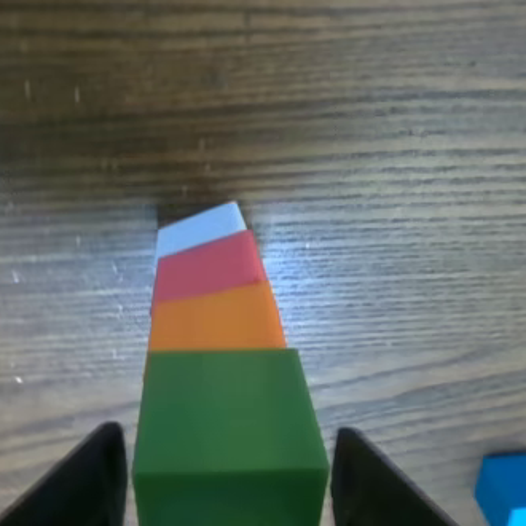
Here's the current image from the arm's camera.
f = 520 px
Prompt: Would a straight-line move of 5 in from the gripper's fingertips be too short to reach the white cube at (200, 227)?
Response: No.

Prompt: Looking through the camera, how would the green cube at (228, 413) have to move, left/right, up/down and forward/back, to end up at the white cube at (200, 227)? Report lengths in inches. Positive means right and up and forward.
Response: [-0.3, +1.4, +2.7]

